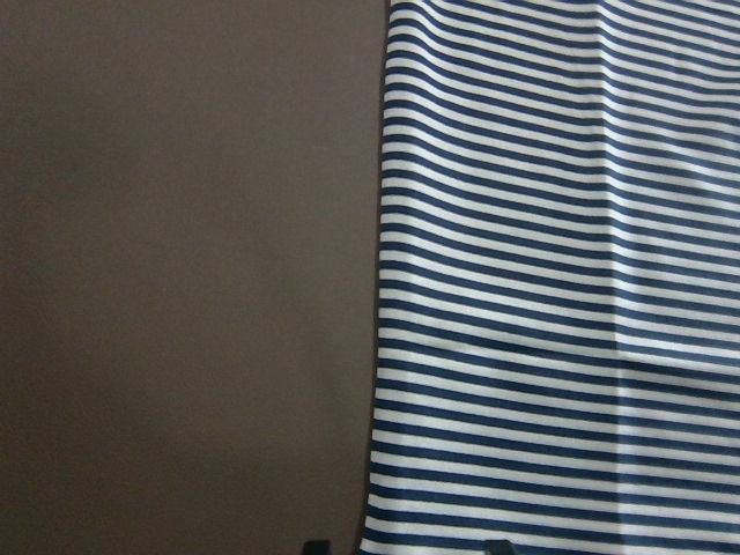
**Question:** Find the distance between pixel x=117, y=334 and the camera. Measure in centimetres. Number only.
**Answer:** 16.1

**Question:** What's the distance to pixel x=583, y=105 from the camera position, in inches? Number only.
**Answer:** 8.0

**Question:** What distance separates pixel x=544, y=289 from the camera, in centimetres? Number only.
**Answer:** 18.7

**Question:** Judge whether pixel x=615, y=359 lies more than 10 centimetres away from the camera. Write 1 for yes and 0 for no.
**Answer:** 1

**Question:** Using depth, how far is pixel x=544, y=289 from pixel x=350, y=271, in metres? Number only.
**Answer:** 0.068

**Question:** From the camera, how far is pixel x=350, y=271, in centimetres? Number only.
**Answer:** 17.7

